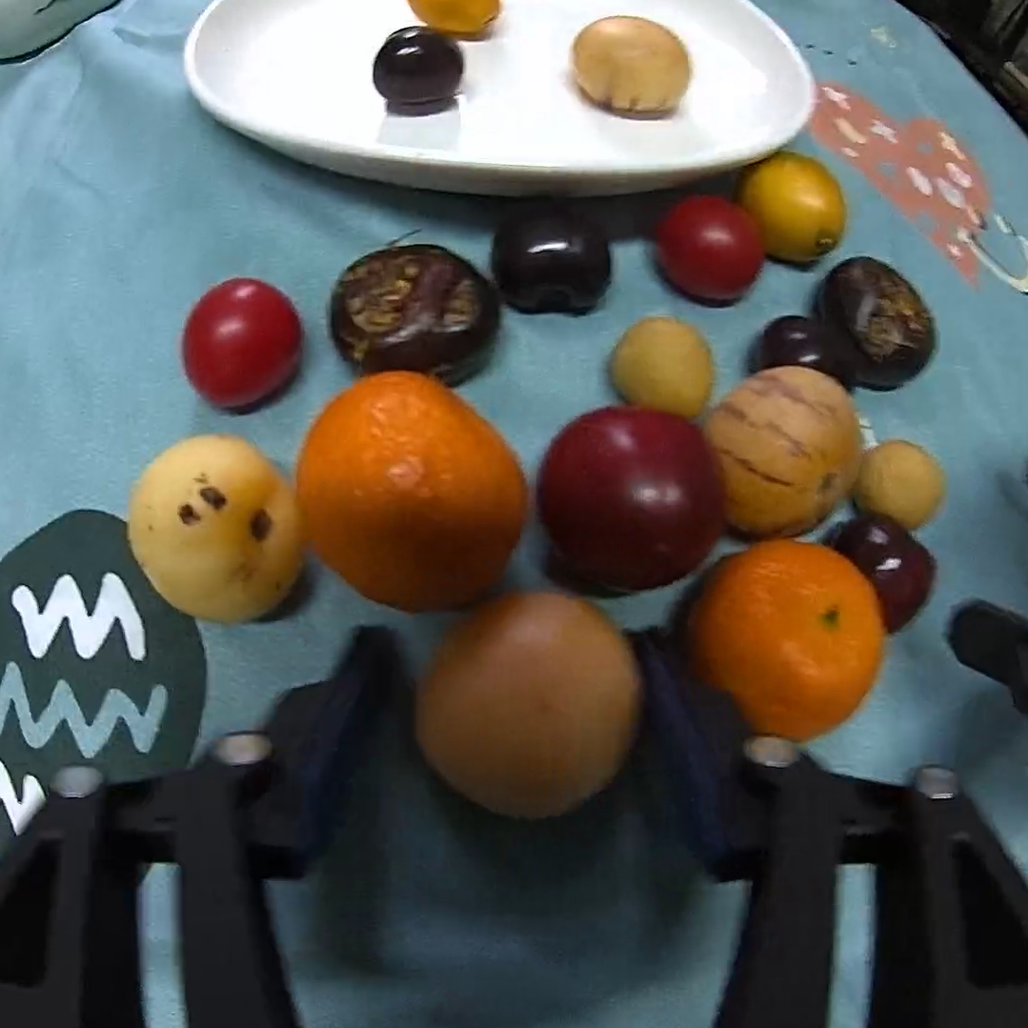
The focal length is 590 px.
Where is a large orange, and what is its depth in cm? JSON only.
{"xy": [409, 489], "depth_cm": 9.7}
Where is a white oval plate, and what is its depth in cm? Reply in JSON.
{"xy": [744, 122], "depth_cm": 18.0}
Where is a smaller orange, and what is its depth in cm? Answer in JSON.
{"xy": [786, 635], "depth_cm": 9.7}
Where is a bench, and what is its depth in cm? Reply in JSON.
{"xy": [28, 264], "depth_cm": 14.5}
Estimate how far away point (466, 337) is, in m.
0.13
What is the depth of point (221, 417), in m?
0.13
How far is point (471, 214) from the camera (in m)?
0.16
